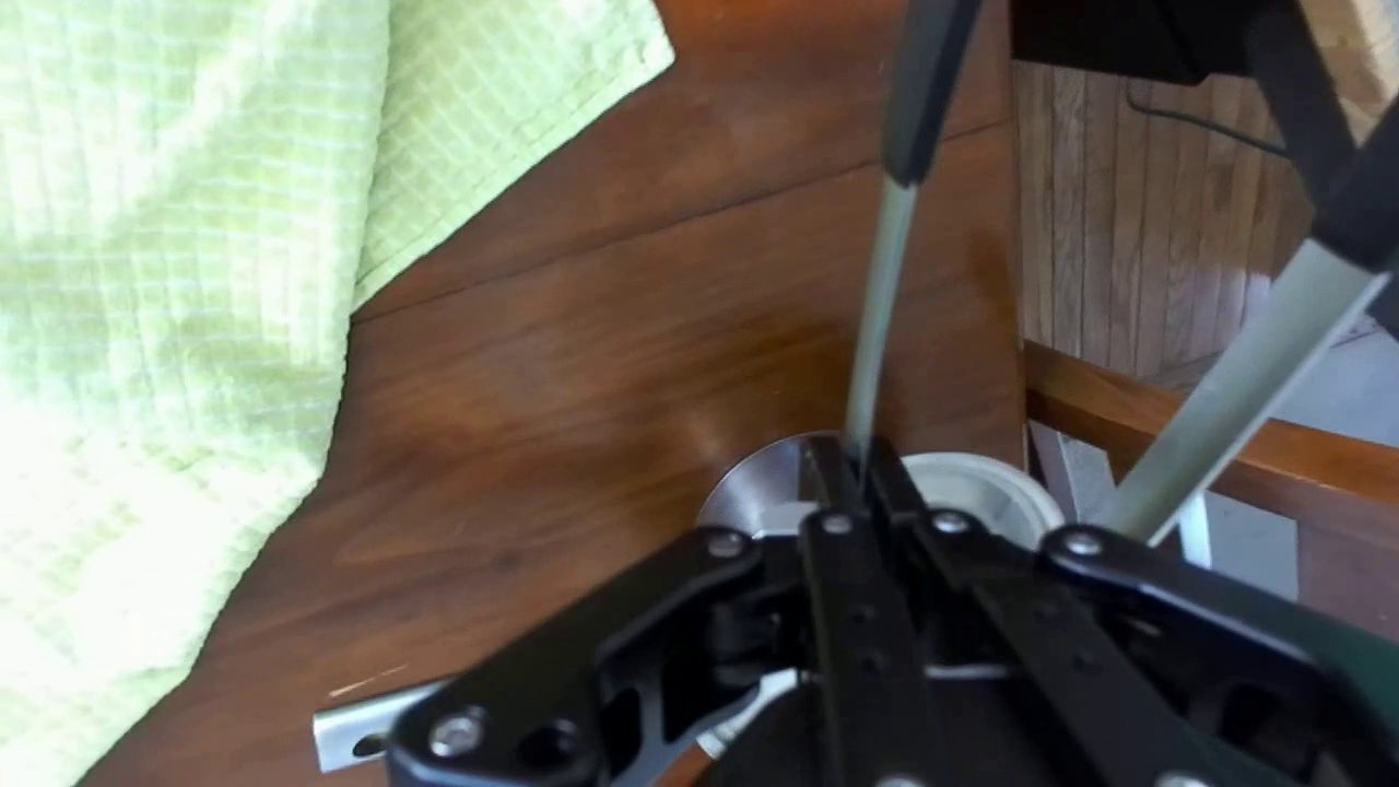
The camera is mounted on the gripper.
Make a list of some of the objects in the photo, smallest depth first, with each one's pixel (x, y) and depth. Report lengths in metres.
1. light green cloth: [199, 199], 0.294 m
2. wooden chair: [1341, 493], 0.329 m

